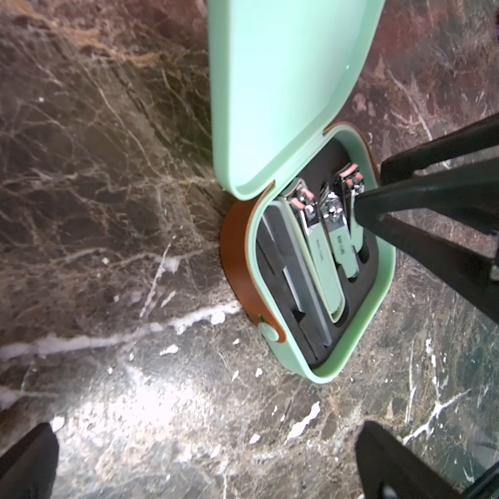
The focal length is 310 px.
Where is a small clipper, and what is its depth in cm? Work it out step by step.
Location: (330, 202)
Opposite edges: (326, 184), (349, 278)
Apparent span = sqrt((349 - 326)**2 + (278 - 184)**2) = 97 px
True span ~ 5.3 cm
Distance from the camera = focal length * true span / apparent span = 310 * 5.3 / 97 = 16.9 cm
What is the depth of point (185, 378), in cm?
13.9
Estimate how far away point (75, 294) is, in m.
0.111
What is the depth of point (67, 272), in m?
0.109
